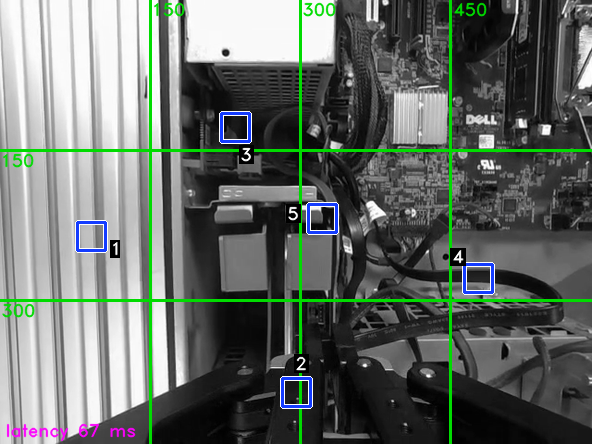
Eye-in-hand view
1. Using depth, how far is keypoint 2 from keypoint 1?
28.3cm.
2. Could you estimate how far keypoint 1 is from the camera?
31.3cm.
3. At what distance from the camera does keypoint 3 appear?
21.0cm.
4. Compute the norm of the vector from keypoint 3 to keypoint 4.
24.5cm.
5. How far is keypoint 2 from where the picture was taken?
9.6cm.
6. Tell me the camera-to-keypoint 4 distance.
31.8cm.
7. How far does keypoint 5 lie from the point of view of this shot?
16.2cm.
